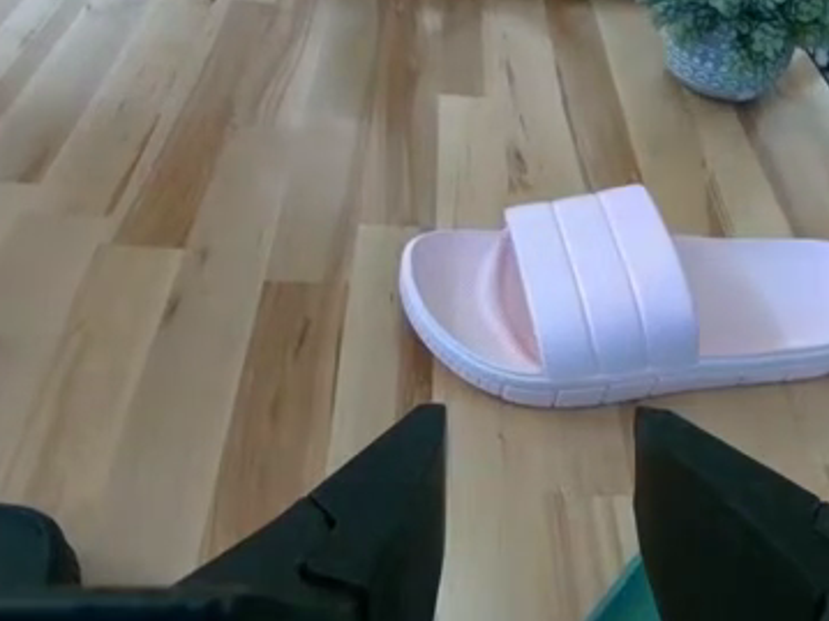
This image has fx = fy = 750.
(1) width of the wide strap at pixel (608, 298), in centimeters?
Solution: 7.0
